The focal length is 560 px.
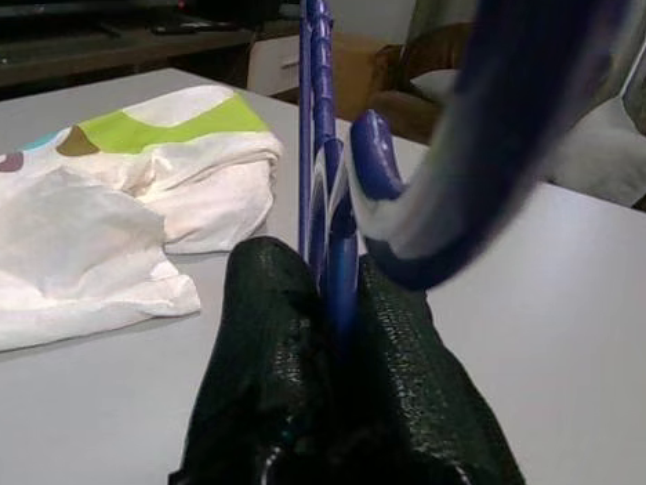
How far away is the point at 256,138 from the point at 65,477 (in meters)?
0.32

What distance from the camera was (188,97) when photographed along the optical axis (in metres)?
0.52

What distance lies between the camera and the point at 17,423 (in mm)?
254

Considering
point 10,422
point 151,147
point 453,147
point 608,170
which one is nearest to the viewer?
point 453,147

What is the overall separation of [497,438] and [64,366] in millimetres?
278

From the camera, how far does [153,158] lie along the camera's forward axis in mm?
457

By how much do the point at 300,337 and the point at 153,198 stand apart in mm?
389

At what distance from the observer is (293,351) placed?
63mm

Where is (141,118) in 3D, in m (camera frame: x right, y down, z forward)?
(-0.161, -0.109, 0.480)

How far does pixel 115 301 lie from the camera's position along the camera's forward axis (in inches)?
13.10

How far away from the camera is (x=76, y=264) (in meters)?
0.35

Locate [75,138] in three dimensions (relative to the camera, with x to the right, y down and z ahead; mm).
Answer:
(-191, -79, 414)

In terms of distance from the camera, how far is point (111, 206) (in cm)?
35.6

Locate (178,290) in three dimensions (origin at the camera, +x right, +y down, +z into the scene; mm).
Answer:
(-92, 31, 350)

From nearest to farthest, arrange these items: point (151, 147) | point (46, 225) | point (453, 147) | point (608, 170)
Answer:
point (453, 147)
point (46, 225)
point (151, 147)
point (608, 170)

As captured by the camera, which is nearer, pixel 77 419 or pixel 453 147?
pixel 453 147

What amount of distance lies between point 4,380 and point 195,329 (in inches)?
4.12

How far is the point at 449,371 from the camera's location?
0.217 feet

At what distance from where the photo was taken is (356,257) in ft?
0.25

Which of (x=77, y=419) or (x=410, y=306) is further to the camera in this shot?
(x=77, y=419)

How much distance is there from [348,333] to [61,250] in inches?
12.82

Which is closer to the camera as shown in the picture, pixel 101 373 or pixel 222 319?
pixel 222 319
